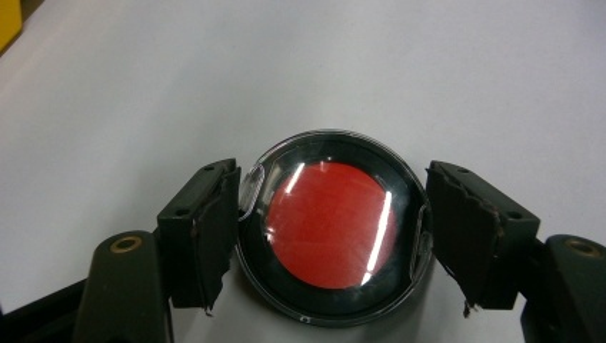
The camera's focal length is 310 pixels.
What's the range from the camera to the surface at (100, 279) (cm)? The depth is 5.3cm.
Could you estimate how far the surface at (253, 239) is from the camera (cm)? Roughly 8.4cm.
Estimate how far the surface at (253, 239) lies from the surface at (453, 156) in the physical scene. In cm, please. It comes to 8.0cm.
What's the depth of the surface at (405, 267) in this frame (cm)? About 8.4cm from the camera.
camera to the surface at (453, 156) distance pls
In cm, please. 11.6cm.
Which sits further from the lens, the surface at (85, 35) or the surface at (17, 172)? Probably the surface at (85, 35).
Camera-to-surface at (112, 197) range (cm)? Depth: 10.7cm.
